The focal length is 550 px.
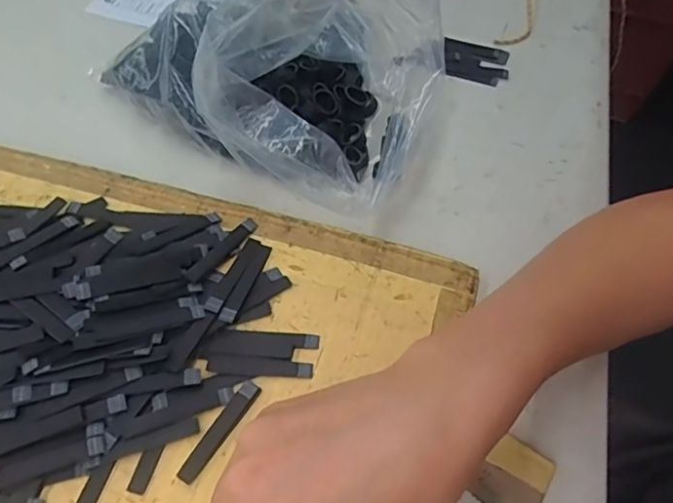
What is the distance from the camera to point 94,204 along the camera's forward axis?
15.04 inches

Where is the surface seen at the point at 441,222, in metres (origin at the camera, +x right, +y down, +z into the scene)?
(0.075, -0.020, 0.392)

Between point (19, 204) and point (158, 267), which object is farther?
point (19, 204)

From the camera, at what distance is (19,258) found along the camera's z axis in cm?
34.6

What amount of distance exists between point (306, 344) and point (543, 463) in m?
0.148

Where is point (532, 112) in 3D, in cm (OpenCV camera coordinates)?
(16.2, -11.5, 45.2)

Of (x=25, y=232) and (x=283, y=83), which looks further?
(x=283, y=83)

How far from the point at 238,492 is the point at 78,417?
13.9cm

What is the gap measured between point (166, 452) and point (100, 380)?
54 millimetres

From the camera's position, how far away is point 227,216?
14.88 inches

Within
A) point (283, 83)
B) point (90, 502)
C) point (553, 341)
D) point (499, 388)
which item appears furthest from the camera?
point (283, 83)

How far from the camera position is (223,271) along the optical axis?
0.356 meters

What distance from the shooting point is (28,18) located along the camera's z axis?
0.704 meters

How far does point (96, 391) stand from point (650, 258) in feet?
1.004

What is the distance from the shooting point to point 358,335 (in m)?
0.331

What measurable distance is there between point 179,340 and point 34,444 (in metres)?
0.088

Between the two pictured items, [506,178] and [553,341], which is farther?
[506,178]

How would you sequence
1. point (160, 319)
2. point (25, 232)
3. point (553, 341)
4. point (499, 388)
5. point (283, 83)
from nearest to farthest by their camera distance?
point (499, 388) < point (553, 341) < point (160, 319) < point (25, 232) < point (283, 83)

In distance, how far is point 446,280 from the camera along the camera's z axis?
0.354 metres

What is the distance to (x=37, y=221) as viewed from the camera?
14.50 inches

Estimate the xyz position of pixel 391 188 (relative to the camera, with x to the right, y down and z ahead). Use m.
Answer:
(0.040, -0.045, 0.394)

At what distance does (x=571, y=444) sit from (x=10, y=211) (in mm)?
382

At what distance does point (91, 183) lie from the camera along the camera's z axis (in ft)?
1.292
